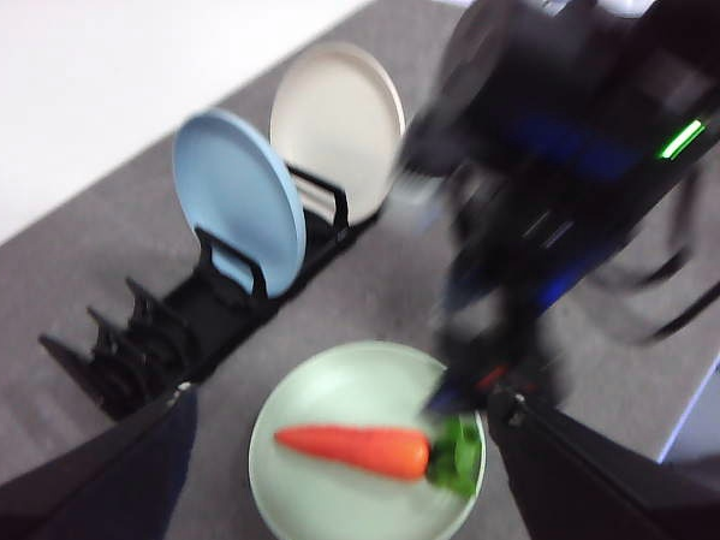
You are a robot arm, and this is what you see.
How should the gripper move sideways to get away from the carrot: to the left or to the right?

left

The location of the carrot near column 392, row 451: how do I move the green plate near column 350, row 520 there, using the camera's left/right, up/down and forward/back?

right by 3.5 cm, up by 5.5 cm and forward by 0.2 cm

